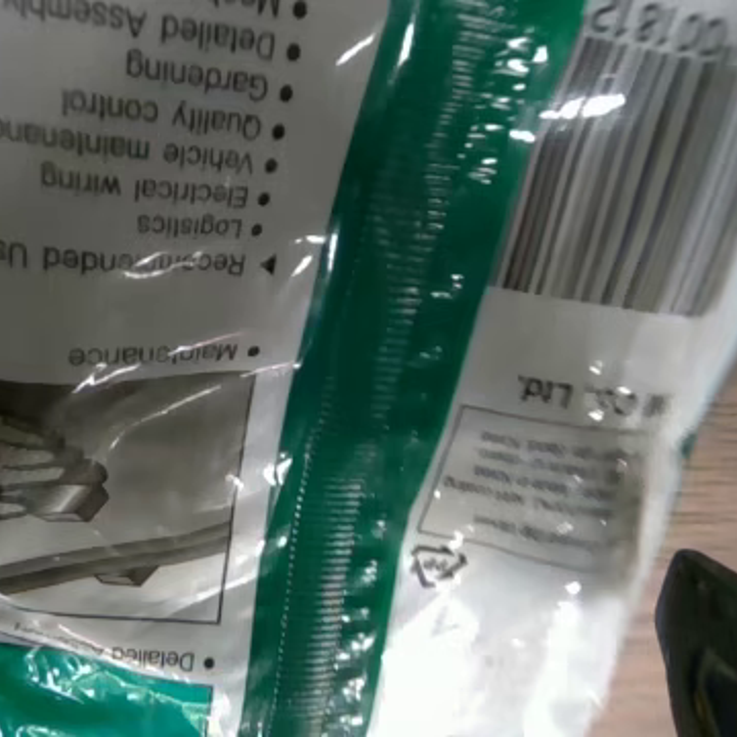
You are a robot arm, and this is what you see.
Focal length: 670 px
Q: If the barcode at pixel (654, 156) drifted to the right in the image and the green-and-white plastic packet at pixel (68, 222) didn't move, would the two get closer horizontally?
A. no
B. yes
A: A
Q: In standard image pixel coordinates, would the check x(the green-and-white plastic packet at pixel (68, 222)) > x(the barcode) pass?
A. yes
B. no
A: B
